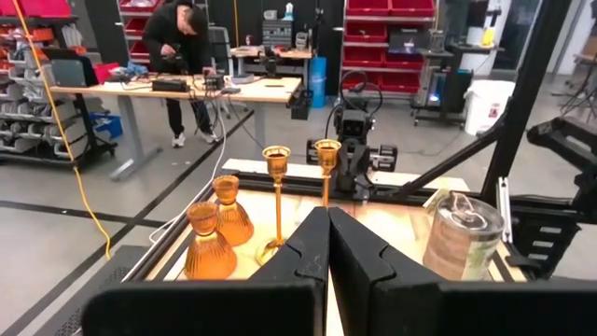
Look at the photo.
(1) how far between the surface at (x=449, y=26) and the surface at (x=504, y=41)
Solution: 2.6 ft
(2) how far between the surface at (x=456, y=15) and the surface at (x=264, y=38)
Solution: 9.2 ft
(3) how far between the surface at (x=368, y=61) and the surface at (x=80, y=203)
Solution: 13.3 ft
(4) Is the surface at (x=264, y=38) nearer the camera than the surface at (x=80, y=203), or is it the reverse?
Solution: Should be the surface at (x=80, y=203).
